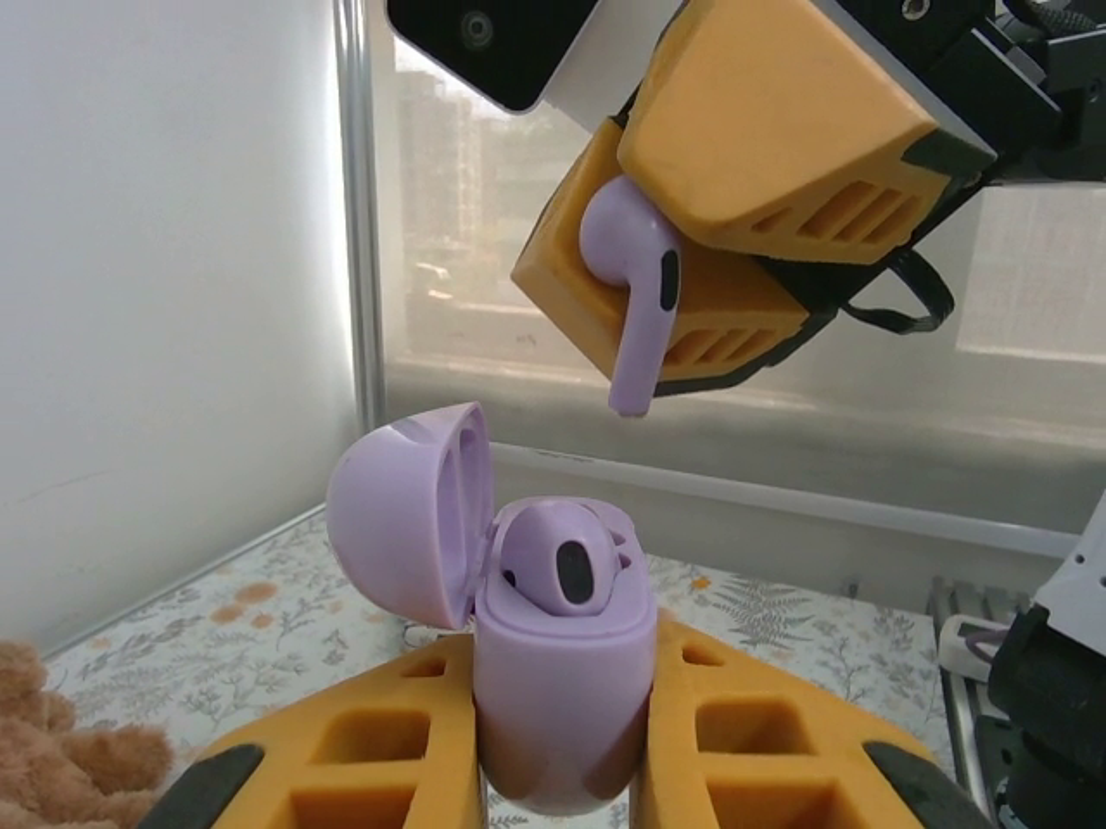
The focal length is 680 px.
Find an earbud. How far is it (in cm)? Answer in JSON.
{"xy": [628, 240], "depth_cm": 8.9}
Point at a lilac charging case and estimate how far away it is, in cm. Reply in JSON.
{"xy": [562, 683], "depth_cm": 6.8}
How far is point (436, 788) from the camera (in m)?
0.058
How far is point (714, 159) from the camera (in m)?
0.086
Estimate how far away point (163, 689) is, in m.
0.550
